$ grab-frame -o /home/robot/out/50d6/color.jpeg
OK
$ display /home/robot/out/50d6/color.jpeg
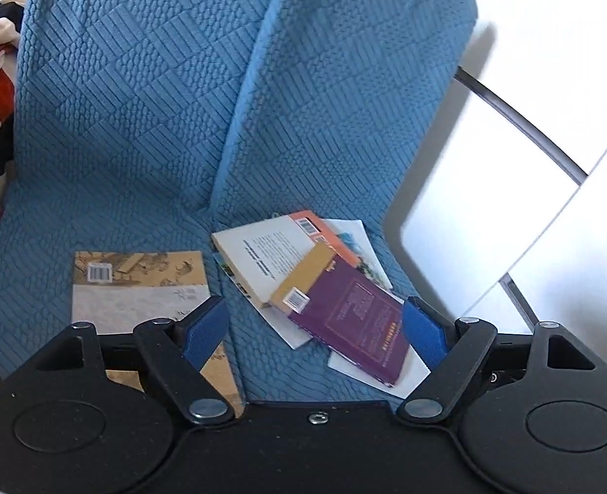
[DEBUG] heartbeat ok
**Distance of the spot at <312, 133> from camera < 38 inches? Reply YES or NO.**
YES

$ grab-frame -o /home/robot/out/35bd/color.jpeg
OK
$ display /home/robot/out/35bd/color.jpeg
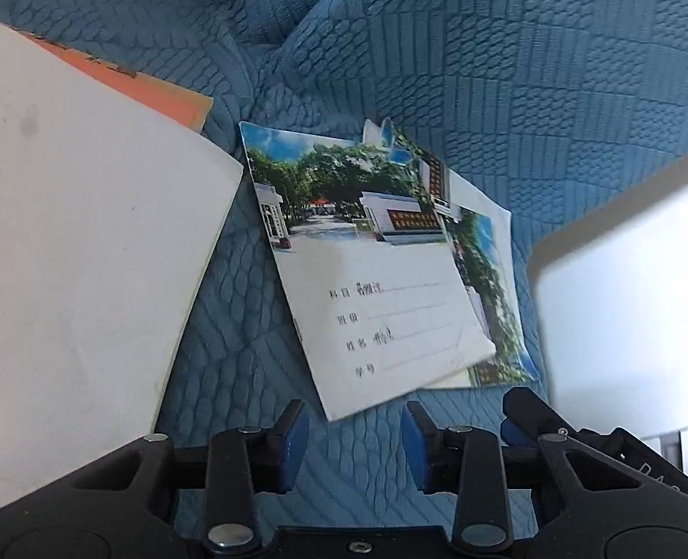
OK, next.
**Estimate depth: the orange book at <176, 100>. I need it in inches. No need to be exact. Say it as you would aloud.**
eight inches

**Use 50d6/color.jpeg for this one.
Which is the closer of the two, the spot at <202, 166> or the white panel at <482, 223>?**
the spot at <202, 166>

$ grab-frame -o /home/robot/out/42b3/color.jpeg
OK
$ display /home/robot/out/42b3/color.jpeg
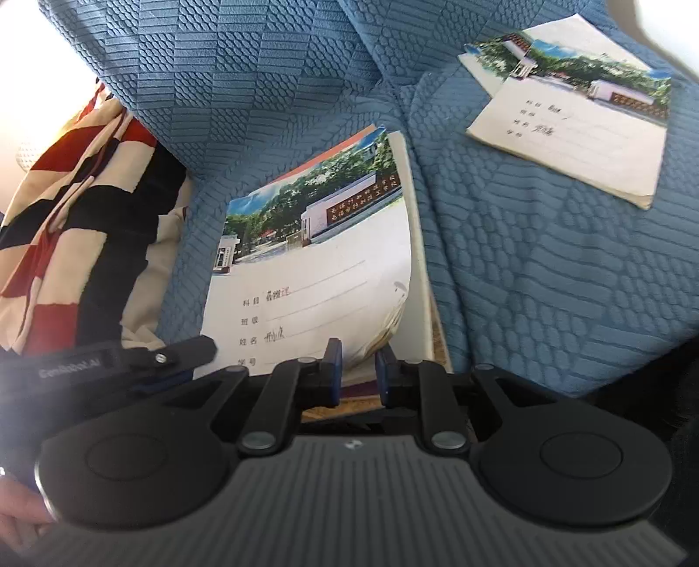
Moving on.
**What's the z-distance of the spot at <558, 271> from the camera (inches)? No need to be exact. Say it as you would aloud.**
seven inches

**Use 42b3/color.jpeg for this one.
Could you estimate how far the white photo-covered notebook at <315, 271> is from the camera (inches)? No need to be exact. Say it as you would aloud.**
nine inches

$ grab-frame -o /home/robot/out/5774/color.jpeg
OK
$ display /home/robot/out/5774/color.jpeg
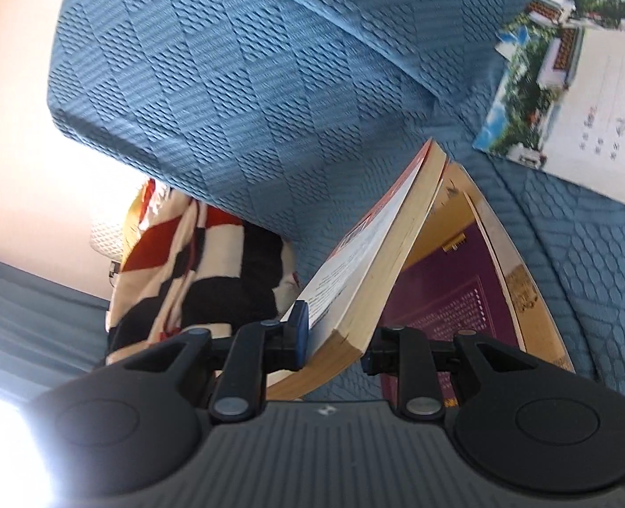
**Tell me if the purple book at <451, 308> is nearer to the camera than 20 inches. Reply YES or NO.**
YES

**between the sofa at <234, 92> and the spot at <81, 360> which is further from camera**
the spot at <81, 360>

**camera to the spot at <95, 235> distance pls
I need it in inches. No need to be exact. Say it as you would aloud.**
seventy-seven inches

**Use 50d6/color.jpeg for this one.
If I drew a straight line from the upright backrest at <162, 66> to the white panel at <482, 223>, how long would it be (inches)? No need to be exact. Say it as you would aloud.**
twenty-four inches

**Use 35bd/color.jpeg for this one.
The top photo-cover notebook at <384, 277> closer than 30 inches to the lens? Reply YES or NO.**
YES

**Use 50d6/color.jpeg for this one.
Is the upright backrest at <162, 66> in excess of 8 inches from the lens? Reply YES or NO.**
YES

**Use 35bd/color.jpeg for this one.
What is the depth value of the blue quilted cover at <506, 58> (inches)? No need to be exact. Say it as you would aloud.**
eleven inches

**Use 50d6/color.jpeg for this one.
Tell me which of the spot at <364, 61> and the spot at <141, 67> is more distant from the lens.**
the spot at <364, 61>

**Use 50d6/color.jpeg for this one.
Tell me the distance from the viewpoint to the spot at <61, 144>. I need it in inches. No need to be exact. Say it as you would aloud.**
eighteen inches

